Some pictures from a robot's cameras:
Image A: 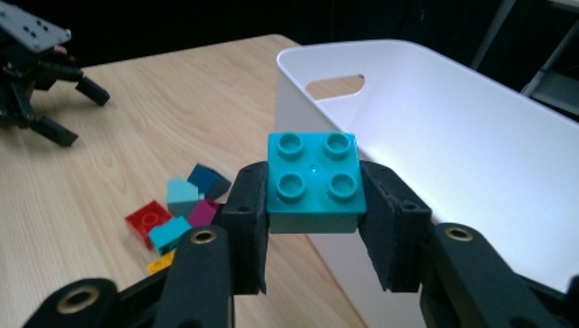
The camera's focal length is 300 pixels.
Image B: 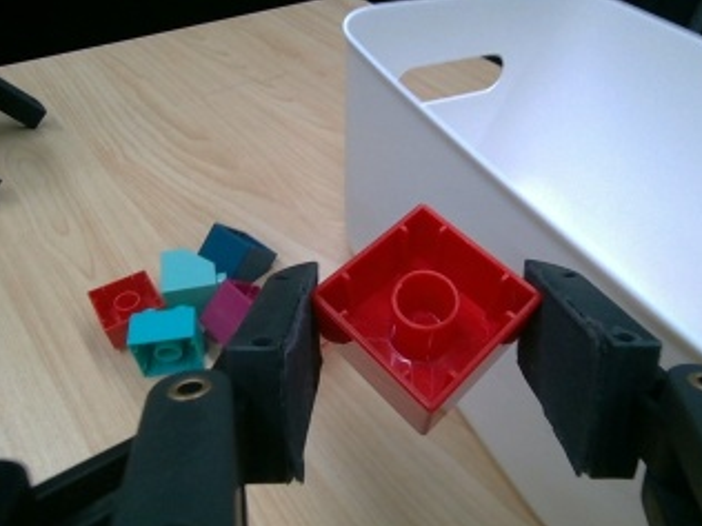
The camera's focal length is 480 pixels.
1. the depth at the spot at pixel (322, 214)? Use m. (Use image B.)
It's about 0.358 m away.
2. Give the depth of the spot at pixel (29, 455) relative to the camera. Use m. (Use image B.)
It's roughly 0.231 m from the lens.
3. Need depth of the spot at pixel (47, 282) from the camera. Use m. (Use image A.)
Close to 0.238 m.
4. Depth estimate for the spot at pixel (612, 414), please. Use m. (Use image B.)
The depth is 0.070 m.
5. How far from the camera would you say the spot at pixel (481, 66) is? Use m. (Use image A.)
Around 1.862 m.
